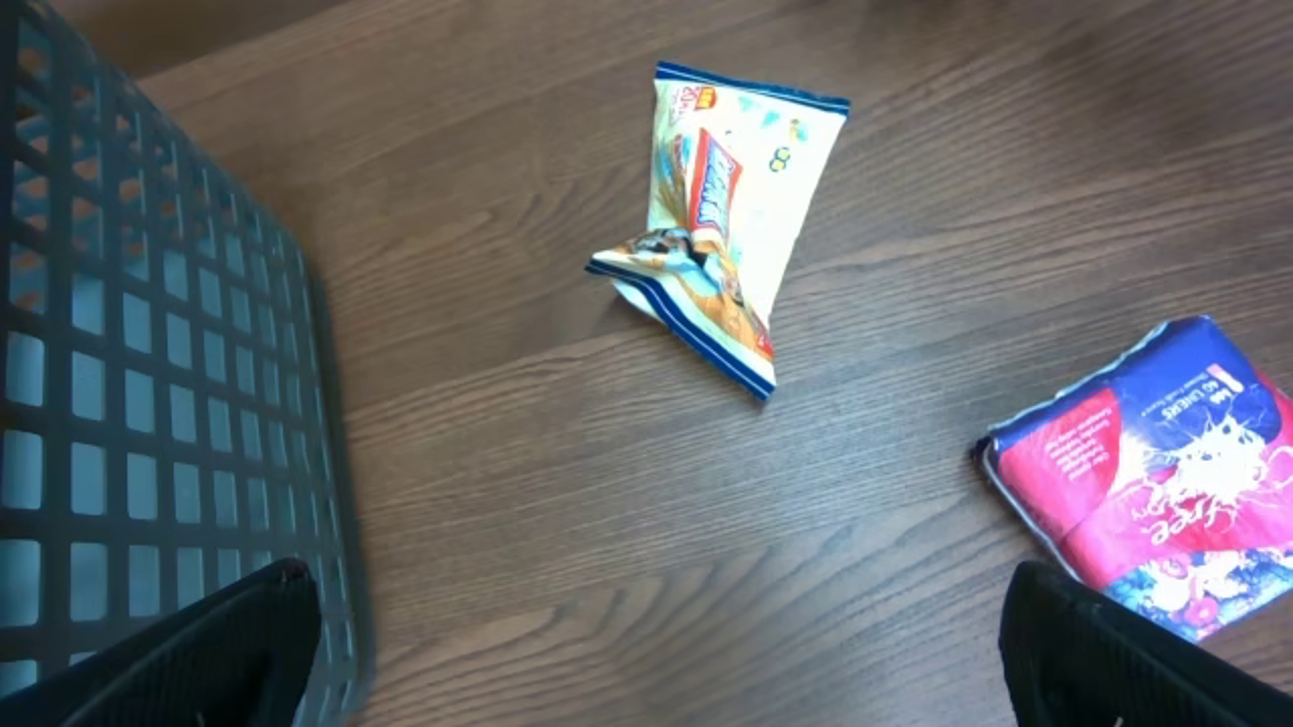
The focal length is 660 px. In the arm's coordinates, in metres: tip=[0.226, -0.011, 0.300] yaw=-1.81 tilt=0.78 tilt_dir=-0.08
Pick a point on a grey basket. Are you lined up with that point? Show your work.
Grey basket: at (176, 473)
Where the gripper would land if lowered straight down: (726, 580)
Error right in the picture ~ -0.221 m
Error up in the picture ~ 0.042 m
Picture right, in the arm's axes = (cos(yaw), sin(yaw)) = (cos(-1.81), sin(-1.81)) = (-0.237, -0.972)
Picture up, in the arm's axes = (-sin(yaw), cos(yaw)) = (0.972, -0.237)
Move = error right * picture right + error up * picture up = -0.221 * (-0.237, -0.972) + 0.042 * (0.972, -0.237) = (0.093, 0.205) m
Target = tip + move = (0.226, -0.011) + (0.093, 0.205) = (0.319, 0.194) m
Length of the move = sqrt(0.093**2 + 0.205**2) = 0.225 m
Lined up (within 0.02 m)? 0.225 >= 0.02, so no
